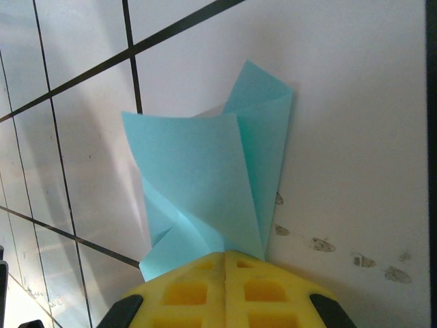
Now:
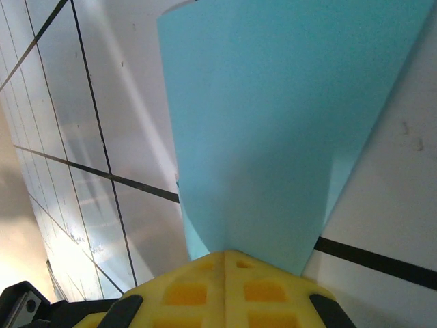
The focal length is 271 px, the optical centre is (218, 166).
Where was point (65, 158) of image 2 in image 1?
[31, 216]
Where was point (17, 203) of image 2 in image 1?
out of view
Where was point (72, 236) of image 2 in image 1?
[29, 290]
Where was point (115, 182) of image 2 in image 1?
[78, 243]
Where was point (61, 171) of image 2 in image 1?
[24, 227]
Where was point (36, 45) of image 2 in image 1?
[12, 119]
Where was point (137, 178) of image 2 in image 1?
[98, 242]
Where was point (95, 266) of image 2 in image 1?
[53, 320]
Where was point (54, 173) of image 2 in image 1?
[16, 228]
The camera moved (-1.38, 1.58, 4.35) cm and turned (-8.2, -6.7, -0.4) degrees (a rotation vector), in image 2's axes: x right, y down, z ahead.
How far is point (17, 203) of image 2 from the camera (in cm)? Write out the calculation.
In image 1: out of view, so can't triangulate
Depth ≈ 60.5 cm
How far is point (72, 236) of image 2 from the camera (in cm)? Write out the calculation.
In image 1: (29, 290)
Lens distortion: small
Without the rotation = (29, 290) rotated by (8.2, 6.7, 0.4) degrees = (80, 238)
Parallax in x = 80 − 72 = 8 px, too small to triangulate
Depth ≈ 31.3 cm
